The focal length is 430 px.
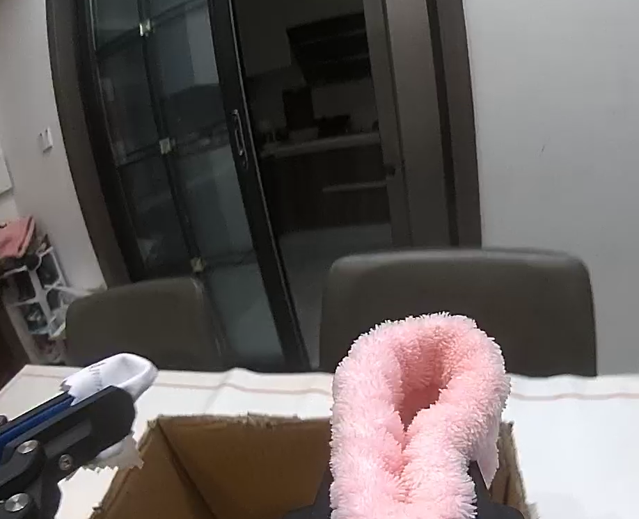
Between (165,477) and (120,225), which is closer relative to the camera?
(165,477)

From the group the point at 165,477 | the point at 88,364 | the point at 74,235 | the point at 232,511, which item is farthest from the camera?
the point at 74,235

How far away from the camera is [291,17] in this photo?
3.100 meters

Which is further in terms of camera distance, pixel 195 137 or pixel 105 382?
pixel 195 137

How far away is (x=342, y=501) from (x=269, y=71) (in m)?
3.726

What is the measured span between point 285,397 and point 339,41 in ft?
10.625

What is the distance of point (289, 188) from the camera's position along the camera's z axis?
11.501 feet

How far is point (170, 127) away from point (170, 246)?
50.2 centimetres

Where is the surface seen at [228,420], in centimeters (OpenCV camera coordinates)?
(-6.0, 9.8, 25.4)

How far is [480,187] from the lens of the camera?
3.820ft

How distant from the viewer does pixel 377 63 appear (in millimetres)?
1370

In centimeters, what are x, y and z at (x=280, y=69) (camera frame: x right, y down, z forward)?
(-38.2, -160.7, 335.7)

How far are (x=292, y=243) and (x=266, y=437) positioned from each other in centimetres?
322.0

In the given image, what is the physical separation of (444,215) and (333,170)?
6.677 ft

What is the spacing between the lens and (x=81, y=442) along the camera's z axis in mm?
110

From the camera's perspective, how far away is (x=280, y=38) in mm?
3212

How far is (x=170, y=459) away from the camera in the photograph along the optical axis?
273 mm

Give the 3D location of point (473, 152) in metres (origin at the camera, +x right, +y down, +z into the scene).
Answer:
(0.415, -0.316, 1.134)

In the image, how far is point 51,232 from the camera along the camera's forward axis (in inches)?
70.35

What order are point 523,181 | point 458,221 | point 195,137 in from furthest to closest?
1. point 195,137
2. point 458,221
3. point 523,181

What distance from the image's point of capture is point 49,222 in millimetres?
1766

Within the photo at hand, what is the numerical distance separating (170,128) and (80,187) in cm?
49.8

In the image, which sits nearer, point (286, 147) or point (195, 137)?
point (195, 137)
